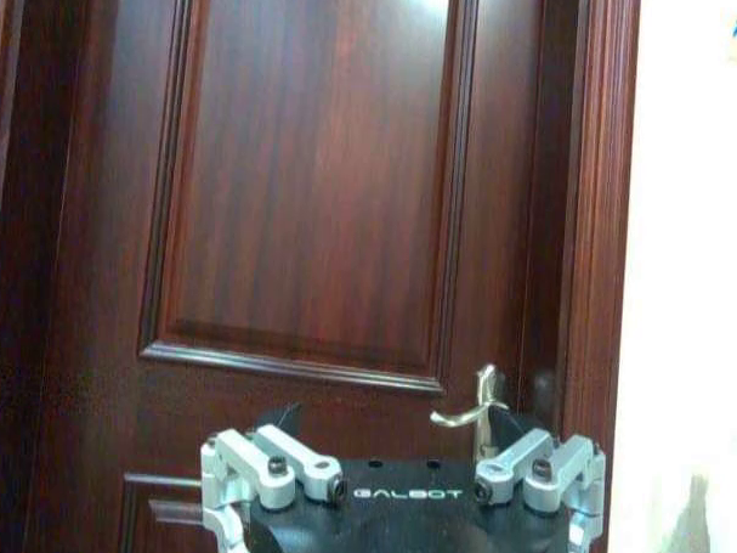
**Give me the depth of the surface at (x=567, y=130). In centimetres, please.**
52.5 cm

**What is the depth value of the surface at (x=502, y=38)? In centimetres, please.**
60.4 cm

**Can you tell how far the surface at (x=289, y=119) is from the camera? In centimetres, please.**
56.4 cm

